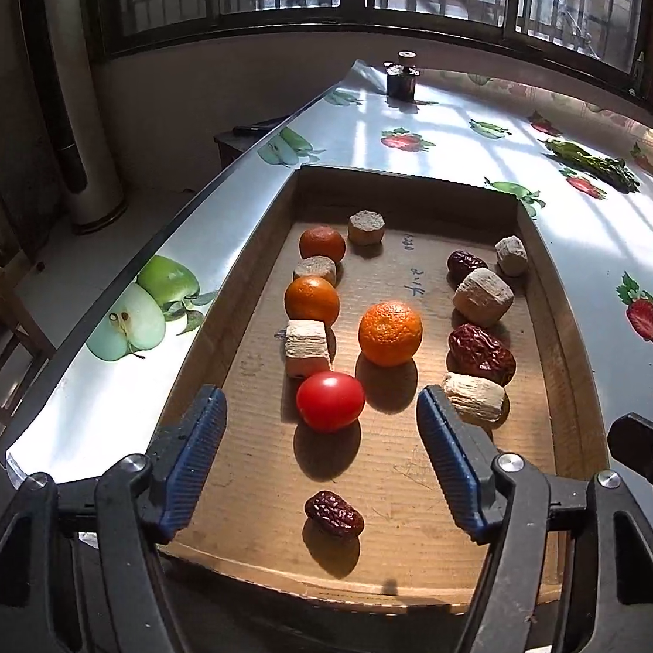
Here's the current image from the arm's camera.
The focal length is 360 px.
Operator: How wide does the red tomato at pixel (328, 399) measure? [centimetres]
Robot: It's about 3 centimetres across.
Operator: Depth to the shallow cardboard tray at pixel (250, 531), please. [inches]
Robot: About 5 inches.
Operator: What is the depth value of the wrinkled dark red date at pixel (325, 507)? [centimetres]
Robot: About 13 centimetres from the camera.
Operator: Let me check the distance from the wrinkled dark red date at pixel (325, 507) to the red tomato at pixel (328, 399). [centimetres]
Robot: Estimated: 5 centimetres.
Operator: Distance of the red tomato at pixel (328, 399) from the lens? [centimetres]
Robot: 16 centimetres or so.
